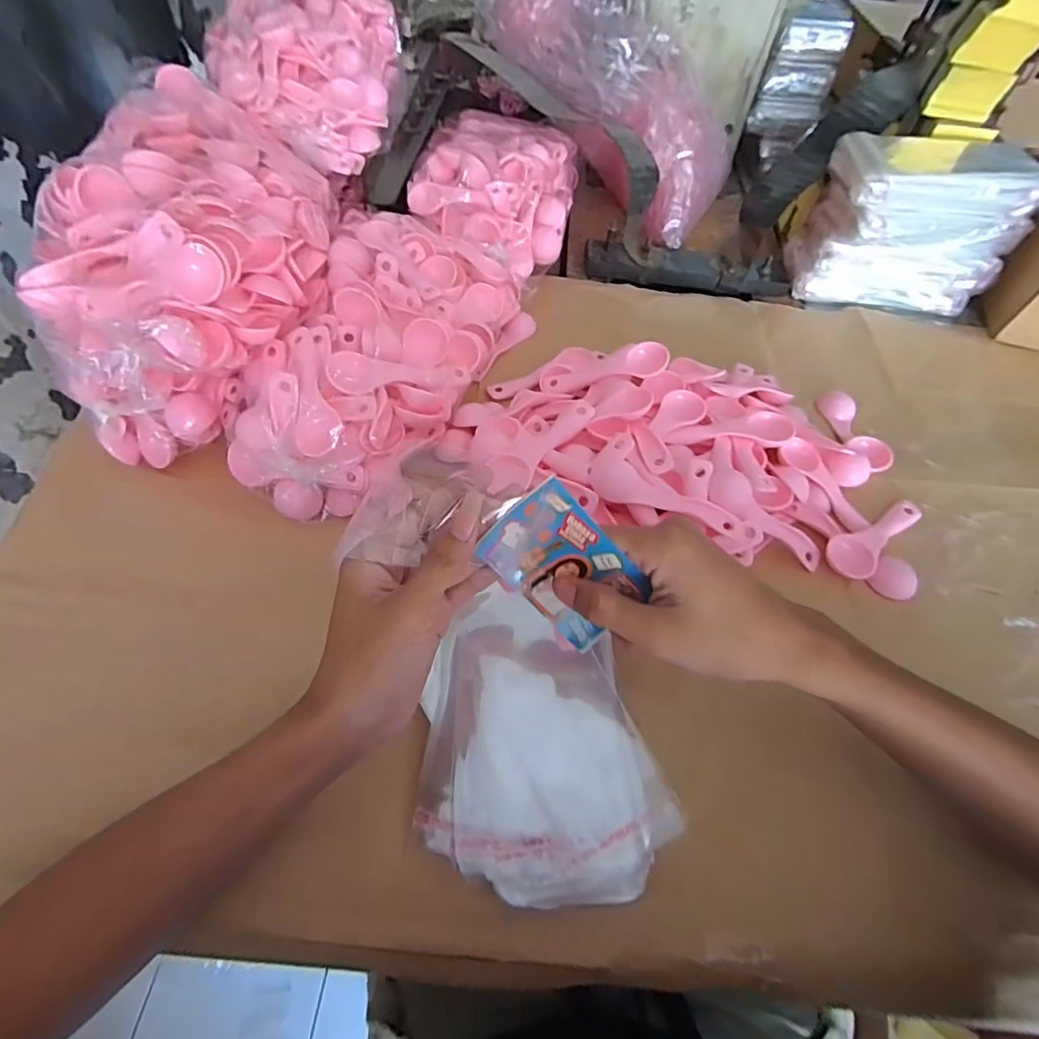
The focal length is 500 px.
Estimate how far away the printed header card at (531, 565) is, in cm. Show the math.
Opposite edges: (495, 513), (603, 631)
Real size parallel to the image plane ≈ 8.7 cm
Size in the image = √((603 - 495)² + (631 - 513)²) = 160 px
Distance from the camera = focal length × real size / size in the image = 500 × 8.7 / 160 = 27.2 cm
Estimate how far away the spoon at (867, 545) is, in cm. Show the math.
Opposite edges: (903, 500), (841, 575)
Real size parallel to the image plane ≈ 7.8 cm
Size in the image = √((903 - 841)² + (575 - 500)²) = 97 px
Distance from the camera = focal length × real size / size in the image = 500 × 7.8 / 97 = 40.2 cm
